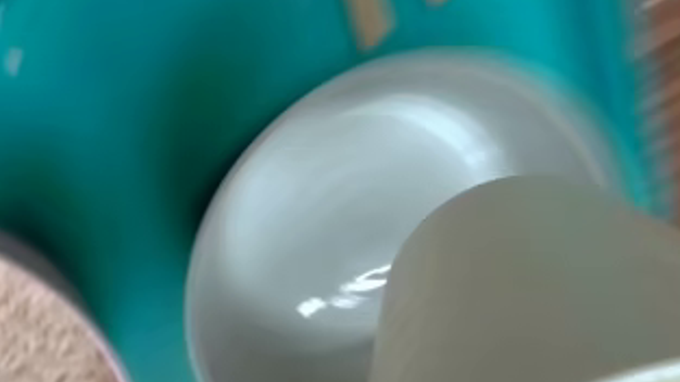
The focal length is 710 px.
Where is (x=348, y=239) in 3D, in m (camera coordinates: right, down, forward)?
(0.003, 0.015, 0.215)

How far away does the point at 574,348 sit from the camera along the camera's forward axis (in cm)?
6.4

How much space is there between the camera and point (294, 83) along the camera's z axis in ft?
0.67

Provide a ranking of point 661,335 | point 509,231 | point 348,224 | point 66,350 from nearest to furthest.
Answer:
1. point 661,335
2. point 509,231
3. point 66,350
4. point 348,224

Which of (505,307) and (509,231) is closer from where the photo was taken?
(505,307)

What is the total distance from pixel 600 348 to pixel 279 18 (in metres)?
0.15

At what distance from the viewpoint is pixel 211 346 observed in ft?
0.56

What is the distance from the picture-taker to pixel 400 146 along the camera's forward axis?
0.21 metres

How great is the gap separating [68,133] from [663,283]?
0.16m

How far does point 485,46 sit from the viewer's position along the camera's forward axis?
21.6cm

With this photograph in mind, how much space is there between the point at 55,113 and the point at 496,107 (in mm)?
118

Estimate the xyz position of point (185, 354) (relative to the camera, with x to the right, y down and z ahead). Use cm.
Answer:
(-4.7, 5.1, 21.6)

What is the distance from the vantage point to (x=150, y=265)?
206 mm

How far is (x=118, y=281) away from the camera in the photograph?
205 millimetres

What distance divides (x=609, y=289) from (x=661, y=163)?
0.19 m

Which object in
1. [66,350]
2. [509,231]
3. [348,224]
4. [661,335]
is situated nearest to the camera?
[661,335]

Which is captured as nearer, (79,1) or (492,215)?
(492,215)

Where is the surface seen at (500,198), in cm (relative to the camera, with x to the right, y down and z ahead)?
(2.9, 0.1, 12.8)

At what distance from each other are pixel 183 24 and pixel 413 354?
0.14 meters

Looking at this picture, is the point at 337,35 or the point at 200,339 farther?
the point at 337,35

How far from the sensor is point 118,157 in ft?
0.65

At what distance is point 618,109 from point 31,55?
0.561 ft

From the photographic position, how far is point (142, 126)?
0.20 metres
